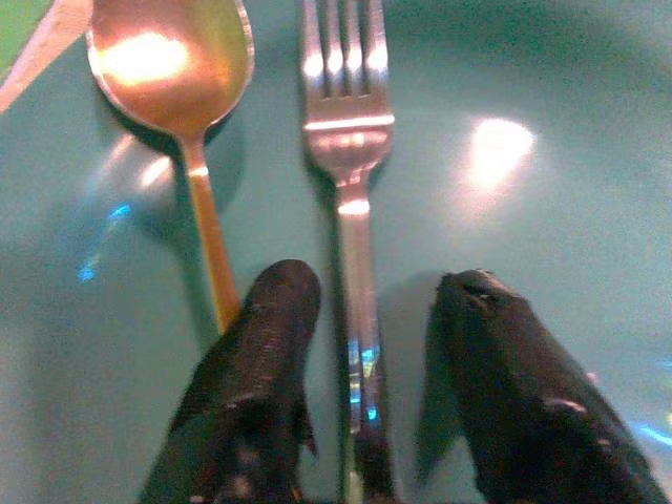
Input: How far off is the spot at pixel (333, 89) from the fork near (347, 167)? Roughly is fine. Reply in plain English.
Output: Straight line: 0.02 metres.
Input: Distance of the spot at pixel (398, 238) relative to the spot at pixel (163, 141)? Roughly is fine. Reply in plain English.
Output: approx 0.06 metres
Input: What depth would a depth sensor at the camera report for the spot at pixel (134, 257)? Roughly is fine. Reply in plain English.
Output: The spot at pixel (134, 257) sits about 0.11 metres away.
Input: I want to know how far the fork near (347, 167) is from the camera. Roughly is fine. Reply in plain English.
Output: It's roughly 0.10 metres from the lens.
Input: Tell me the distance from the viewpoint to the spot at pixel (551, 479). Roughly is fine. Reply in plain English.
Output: 0.06 metres from the camera.
